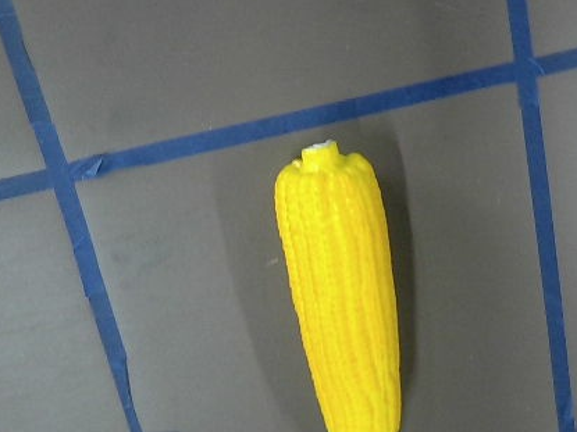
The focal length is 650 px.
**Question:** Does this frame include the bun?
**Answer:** nope

